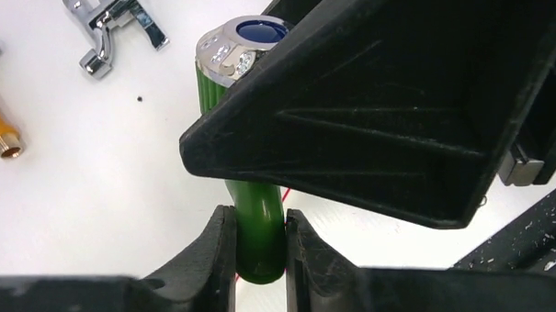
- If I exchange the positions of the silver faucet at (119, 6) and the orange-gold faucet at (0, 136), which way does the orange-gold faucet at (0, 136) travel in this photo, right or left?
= right
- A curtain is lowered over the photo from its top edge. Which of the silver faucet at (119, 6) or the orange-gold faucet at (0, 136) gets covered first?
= the silver faucet
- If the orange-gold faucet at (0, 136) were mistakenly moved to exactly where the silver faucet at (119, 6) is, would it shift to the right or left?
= right
